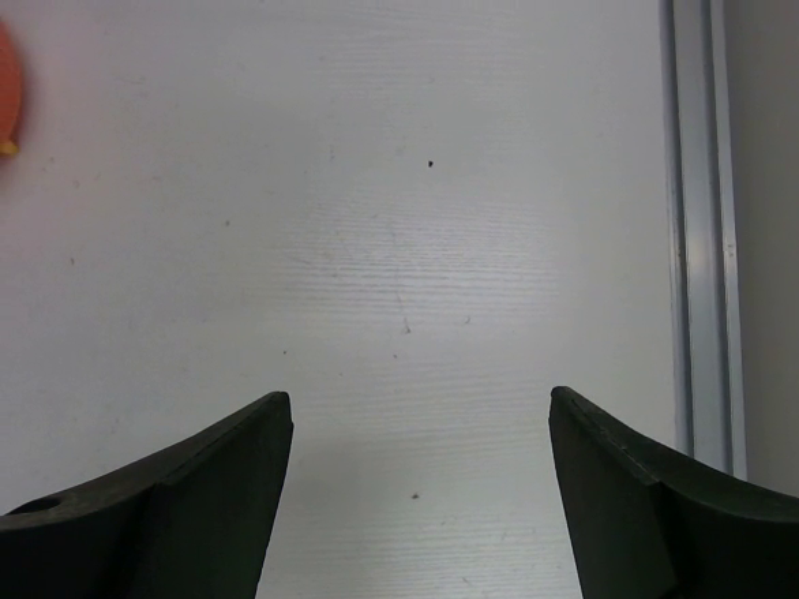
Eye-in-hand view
From the fingertips, how far forward (along the gripper axis) is the round orange dish at <10, 122>? Give it in millimetres. 188
Should the end effector go left or right so it's aligned with the round orange dish at <10, 122>? left
